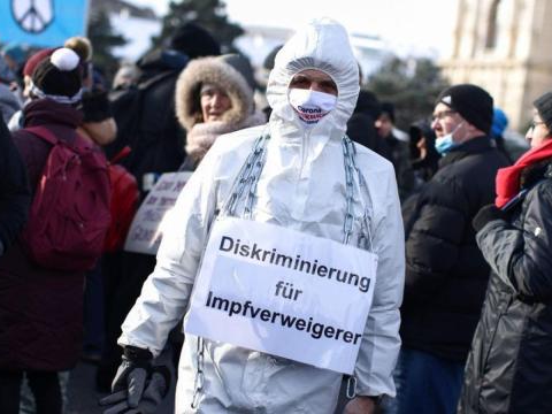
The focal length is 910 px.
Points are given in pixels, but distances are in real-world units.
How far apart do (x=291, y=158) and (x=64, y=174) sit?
1686mm

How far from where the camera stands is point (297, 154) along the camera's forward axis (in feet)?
9.78

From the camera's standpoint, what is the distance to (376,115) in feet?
20.6

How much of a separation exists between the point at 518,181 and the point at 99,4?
60.1 meters

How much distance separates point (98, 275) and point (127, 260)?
105cm

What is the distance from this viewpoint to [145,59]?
658 centimetres

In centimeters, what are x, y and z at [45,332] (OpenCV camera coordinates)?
(-105, 58, 418)

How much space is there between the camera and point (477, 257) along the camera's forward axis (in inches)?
180

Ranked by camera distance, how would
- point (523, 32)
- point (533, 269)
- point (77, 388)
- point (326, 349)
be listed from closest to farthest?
1. point (326, 349)
2. point (533, 269)
3. point (77, 388)
4. point (523, 32)

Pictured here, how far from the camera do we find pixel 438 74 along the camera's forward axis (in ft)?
137

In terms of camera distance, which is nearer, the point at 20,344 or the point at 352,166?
the point at 352,166

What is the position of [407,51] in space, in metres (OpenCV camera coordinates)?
(8.35, -9.88, 57.30)

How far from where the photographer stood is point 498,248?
374 centimetres

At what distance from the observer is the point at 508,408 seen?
368 centimetres

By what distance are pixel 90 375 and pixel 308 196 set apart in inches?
162

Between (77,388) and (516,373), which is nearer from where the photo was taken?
(516,373)

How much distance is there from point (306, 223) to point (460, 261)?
1832 millimetres

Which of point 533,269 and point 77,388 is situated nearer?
point 533,269

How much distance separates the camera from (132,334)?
9.45 ft

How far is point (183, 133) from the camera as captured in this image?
6.04 m

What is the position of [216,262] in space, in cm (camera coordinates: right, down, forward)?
(-19, 18, 286)

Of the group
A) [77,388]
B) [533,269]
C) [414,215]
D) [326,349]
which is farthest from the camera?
[77,388]

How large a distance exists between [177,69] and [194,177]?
3.50 m
